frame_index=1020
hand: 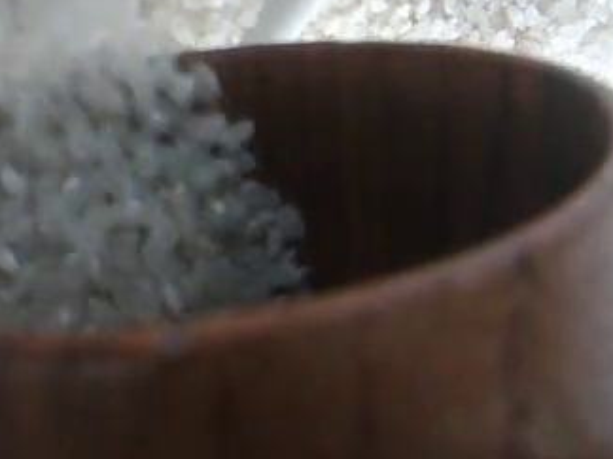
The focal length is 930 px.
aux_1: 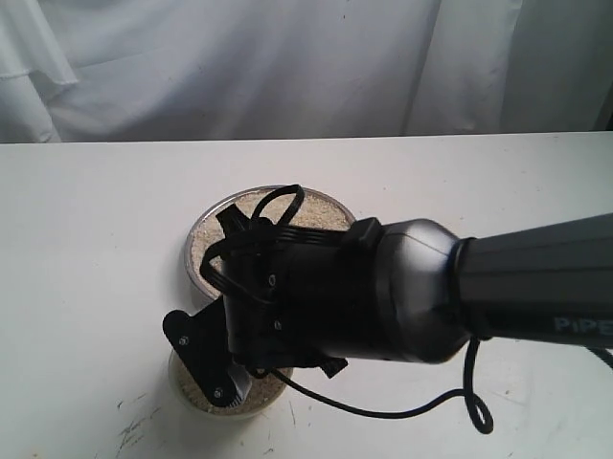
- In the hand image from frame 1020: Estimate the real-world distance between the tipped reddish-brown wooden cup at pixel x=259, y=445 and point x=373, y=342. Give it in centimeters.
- approx. 1.0 cm
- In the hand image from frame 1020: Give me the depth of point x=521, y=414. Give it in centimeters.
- approx. 6.6 cm
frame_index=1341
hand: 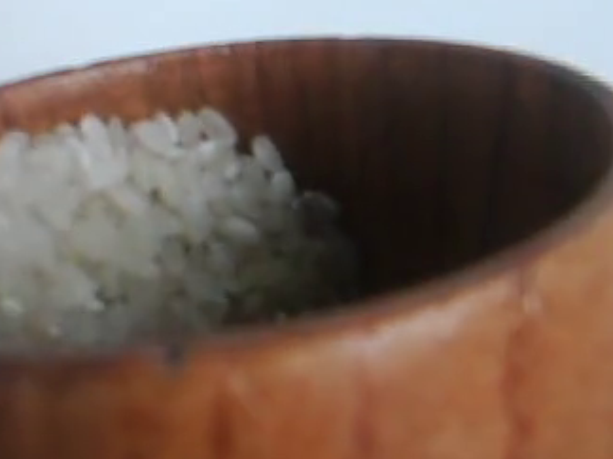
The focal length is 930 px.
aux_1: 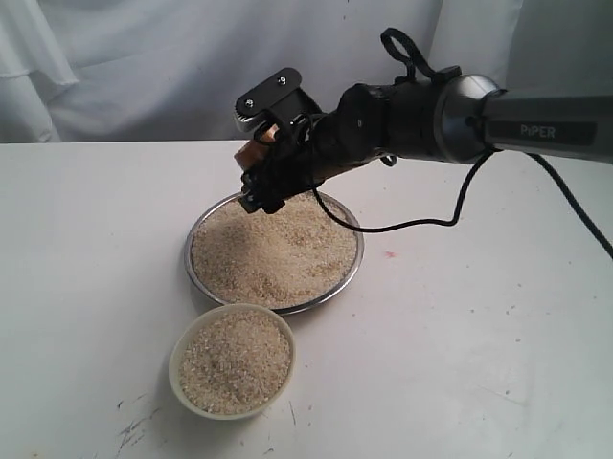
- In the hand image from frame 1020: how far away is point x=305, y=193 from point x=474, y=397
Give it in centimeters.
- approx. 6.3 cm
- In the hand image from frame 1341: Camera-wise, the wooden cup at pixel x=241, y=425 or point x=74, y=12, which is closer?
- the wooden cup at pixel x=241, y=425
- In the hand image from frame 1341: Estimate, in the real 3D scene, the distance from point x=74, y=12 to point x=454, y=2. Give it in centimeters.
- approx. 12.5 cm
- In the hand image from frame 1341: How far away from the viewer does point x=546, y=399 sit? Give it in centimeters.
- approx. 6.4 cm
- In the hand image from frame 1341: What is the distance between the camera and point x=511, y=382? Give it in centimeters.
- approx. 6.3 cm
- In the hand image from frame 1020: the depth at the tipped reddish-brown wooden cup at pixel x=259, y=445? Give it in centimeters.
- approx. 5.9 cm
